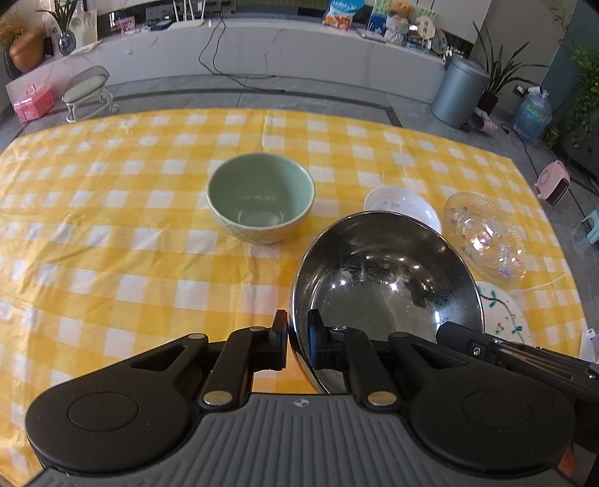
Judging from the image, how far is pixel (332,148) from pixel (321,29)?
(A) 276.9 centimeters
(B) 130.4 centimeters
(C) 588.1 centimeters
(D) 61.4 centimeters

B

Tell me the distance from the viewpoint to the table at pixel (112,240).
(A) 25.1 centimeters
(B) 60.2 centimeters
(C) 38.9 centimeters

A

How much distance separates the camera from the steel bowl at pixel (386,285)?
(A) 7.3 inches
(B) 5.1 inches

A

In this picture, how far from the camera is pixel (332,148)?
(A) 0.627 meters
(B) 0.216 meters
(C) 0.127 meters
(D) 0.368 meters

D

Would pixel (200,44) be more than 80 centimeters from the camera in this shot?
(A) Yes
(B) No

A

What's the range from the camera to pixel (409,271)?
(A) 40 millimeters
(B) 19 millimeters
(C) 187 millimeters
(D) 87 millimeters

C

